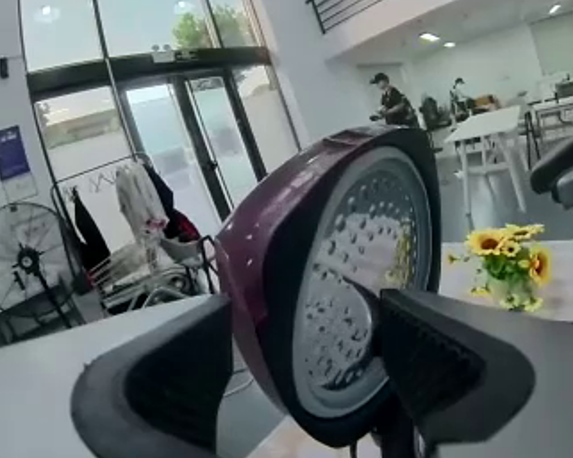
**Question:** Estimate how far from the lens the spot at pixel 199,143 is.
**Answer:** Around 337 cm.

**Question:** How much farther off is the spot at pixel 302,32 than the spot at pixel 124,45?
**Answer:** Around 160 cm.

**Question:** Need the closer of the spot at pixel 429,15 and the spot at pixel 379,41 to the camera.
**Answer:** The spot at pixel 429,15.

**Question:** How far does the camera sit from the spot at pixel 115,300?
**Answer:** Around 222 cm.

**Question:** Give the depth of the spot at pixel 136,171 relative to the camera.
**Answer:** Around 243 cm.

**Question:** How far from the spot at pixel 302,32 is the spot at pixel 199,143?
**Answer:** Around 301 cm.

